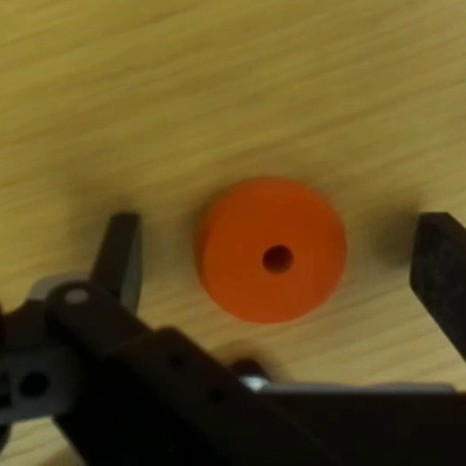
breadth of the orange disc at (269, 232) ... 0.036 meters
